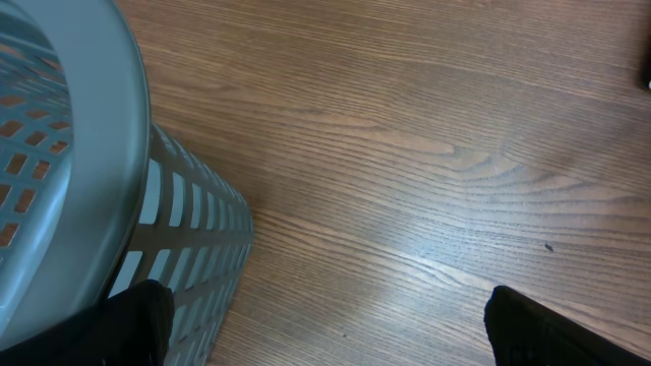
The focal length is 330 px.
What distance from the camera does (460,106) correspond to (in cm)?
36.0

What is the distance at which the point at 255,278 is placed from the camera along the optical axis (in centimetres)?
34.8

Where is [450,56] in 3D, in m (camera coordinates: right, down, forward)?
(0.139, -0.145, 0.372)

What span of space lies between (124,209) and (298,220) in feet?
0.91

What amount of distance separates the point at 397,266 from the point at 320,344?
0.11 m

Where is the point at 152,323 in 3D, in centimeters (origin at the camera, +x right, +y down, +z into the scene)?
(-4.8, 3.8, 8.9)

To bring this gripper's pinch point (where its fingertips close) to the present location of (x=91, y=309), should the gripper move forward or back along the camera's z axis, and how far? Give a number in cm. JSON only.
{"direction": "back", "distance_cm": 2.3}

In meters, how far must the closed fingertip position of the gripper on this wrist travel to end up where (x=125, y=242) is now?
0.05

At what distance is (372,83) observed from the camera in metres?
0.37

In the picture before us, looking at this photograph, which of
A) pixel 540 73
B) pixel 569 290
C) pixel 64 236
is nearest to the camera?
pixel 64 236

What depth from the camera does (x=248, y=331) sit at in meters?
0.34

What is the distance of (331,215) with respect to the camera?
352mm

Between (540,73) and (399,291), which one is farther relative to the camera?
(540,73)

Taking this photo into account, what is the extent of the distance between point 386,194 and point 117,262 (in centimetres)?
29.3

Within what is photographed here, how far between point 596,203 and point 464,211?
5.15 inches

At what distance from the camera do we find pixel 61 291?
7.4cm

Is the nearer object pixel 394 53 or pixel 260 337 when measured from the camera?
pixel 260 337

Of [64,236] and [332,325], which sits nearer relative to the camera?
[64,236]

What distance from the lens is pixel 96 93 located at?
8.3cm

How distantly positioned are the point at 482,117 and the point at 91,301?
37.2cm

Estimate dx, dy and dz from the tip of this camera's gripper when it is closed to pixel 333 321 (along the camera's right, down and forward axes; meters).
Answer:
(0.007, 0.106, 0.238)

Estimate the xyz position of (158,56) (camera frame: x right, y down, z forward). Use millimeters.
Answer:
(-210, -159, 408)

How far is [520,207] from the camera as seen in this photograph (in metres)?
0.34

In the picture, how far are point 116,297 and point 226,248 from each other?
16.7 centimetres

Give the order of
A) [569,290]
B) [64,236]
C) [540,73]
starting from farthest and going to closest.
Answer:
[540,73] → [569,290] → [64,236]

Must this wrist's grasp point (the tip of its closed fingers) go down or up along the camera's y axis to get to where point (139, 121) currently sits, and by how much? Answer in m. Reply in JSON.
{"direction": "up", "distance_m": 0.050}

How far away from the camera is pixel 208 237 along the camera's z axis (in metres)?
0.19
